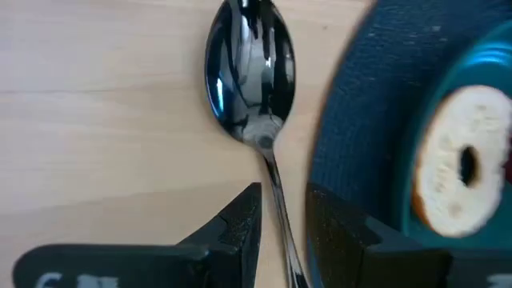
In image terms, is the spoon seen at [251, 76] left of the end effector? Yep.
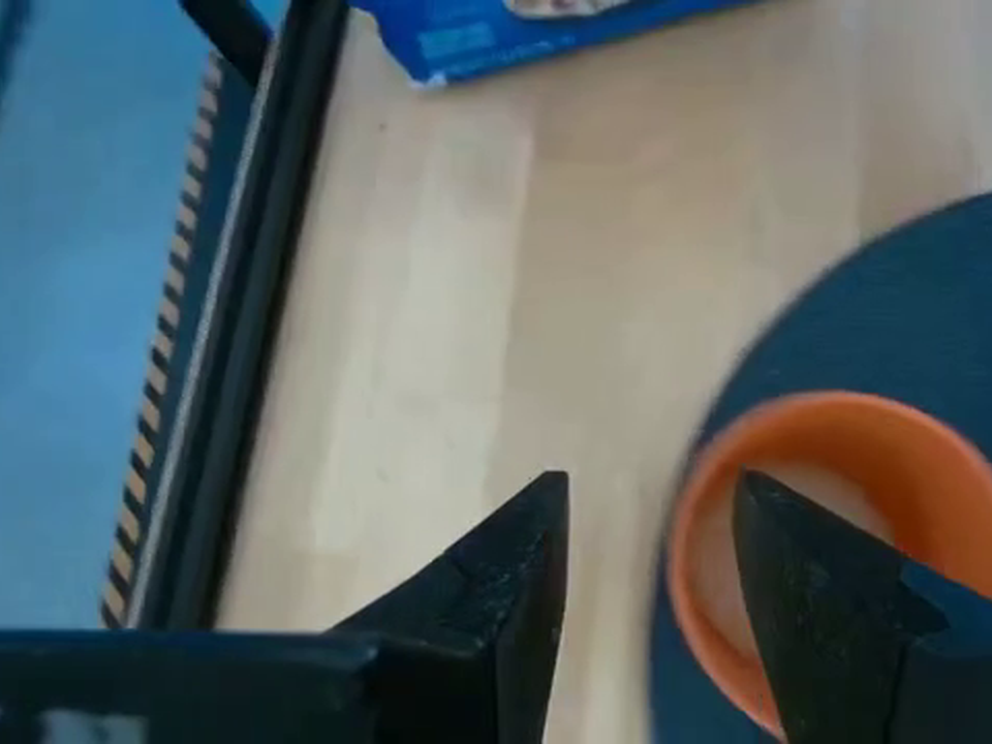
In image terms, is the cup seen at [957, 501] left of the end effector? Nope.
